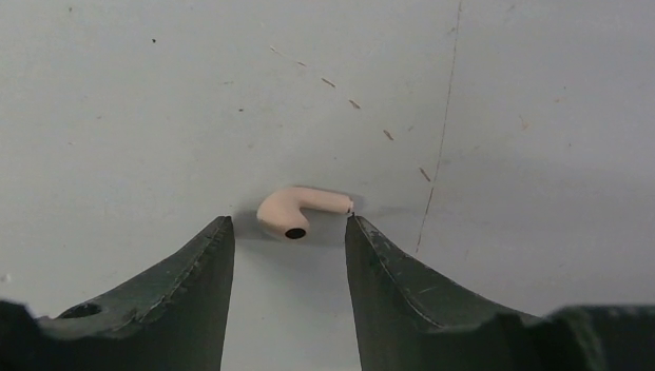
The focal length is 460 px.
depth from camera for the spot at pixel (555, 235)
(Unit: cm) 17.3 cm
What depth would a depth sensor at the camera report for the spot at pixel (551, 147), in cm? 16.3 cm
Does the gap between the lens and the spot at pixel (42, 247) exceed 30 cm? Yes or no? no
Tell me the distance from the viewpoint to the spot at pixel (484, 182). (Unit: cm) 16.2 cm
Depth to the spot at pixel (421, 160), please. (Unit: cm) 15.6 cm
